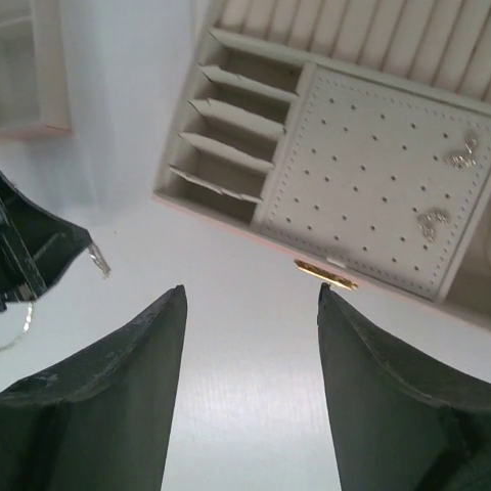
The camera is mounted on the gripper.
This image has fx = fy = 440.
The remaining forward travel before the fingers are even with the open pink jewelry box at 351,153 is 10.5cm.
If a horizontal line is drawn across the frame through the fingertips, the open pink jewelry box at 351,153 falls above it.
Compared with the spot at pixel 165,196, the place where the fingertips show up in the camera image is lower.
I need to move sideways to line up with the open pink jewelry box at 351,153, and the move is 5.3cm right.
